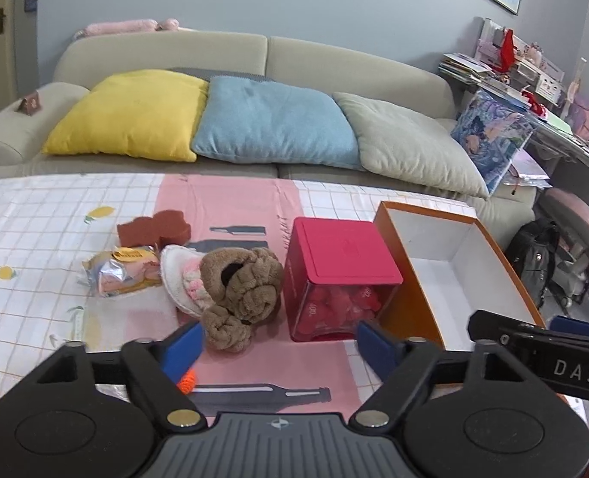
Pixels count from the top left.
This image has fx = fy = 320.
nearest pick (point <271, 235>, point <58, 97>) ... point <271, 235>
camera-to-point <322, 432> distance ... 5.5 cm
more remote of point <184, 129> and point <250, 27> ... point <250, 27>
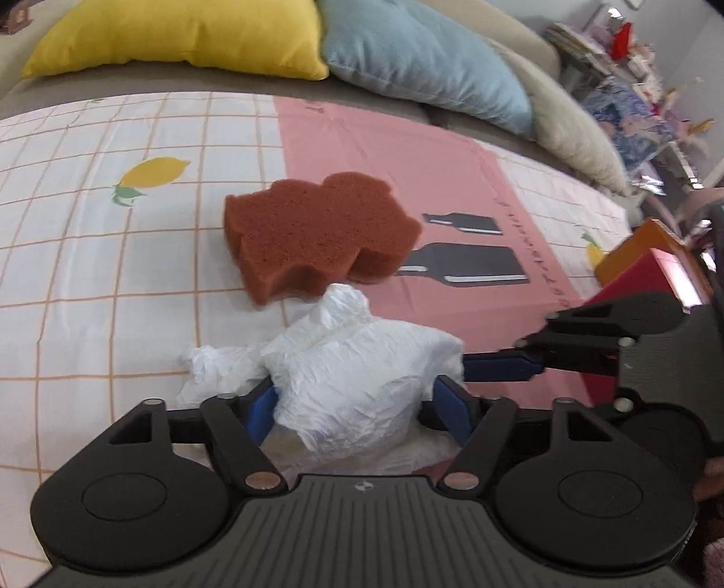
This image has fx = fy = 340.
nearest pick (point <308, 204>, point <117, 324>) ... point <117, 324>
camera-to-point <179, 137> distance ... 23.8 cm
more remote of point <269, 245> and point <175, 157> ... point <175, 157>
